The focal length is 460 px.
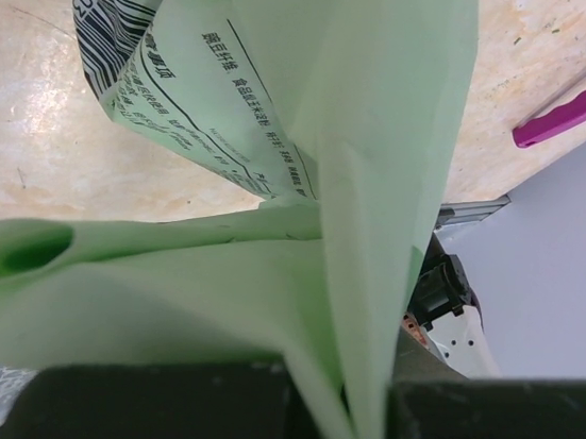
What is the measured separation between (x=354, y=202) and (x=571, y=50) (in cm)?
39.3

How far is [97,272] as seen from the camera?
73 millimetres

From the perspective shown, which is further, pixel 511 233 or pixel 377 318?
pixel 511 233

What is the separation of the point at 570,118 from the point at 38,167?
455 millimetres

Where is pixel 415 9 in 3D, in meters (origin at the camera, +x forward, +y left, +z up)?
(0.090, -0.025, 0.042)

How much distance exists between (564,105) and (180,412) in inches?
20.07

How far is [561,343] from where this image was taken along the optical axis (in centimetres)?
79.7

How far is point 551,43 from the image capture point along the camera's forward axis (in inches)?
13.37

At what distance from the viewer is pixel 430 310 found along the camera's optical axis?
1.961 feet

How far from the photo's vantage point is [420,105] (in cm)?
9.2

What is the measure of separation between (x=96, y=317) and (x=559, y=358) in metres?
0.935

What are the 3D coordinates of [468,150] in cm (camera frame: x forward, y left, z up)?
(49.2, -19.5, 7.7)

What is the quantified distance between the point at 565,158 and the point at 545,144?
0.224m

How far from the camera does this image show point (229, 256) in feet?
0.292

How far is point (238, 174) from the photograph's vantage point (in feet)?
0.644

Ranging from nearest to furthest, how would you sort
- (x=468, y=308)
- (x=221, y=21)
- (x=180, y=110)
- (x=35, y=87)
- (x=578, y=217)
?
(x=221, y=21) → (x=180, y=110) → (x=35, y=87) → (x=468, y=308) → (x=578, y=217)

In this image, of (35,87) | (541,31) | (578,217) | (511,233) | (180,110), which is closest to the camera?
(180,110)

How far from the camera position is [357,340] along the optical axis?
68 mm

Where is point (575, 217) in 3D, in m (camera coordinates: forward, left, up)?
(0.766, -0.508, 0.004)

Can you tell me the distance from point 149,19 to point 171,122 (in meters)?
0.038

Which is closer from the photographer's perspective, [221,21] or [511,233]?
[221,21]

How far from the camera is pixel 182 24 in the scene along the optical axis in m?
0.154

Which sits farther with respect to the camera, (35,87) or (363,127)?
(35,87)
